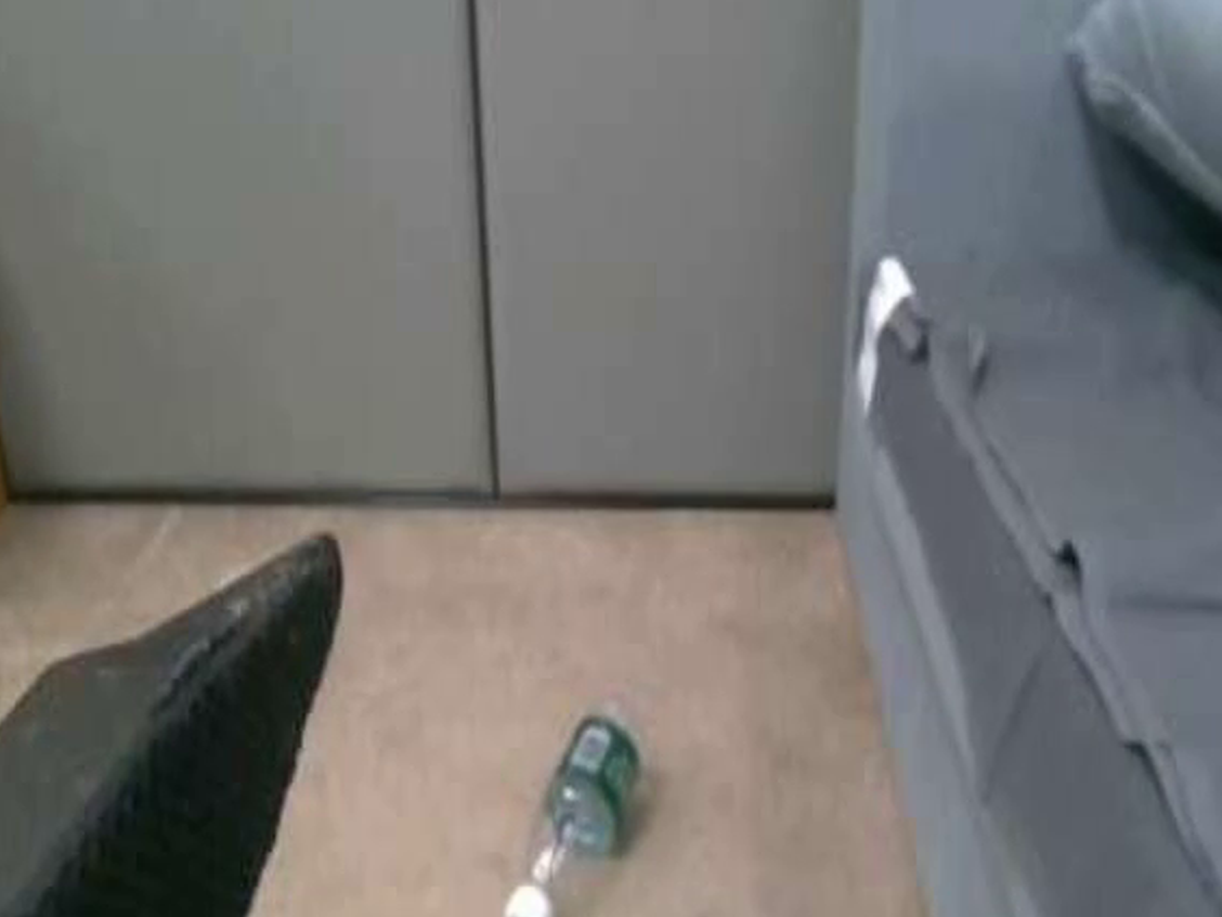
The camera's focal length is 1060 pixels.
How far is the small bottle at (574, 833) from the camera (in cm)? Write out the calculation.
True size: about 6.6 cm
Edge pixels: (535, 820), (620, 849)
Size in pixels = sqrt((620 - 535)^2 + (849 - 820)^2) = 90 px
Distance from the camera = focal length * true size / size in pixels = 1060 * 6.6 / 90 = 77.7 cm
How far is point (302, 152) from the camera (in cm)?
111.4
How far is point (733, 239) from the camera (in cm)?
114.6
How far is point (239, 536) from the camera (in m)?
1.20
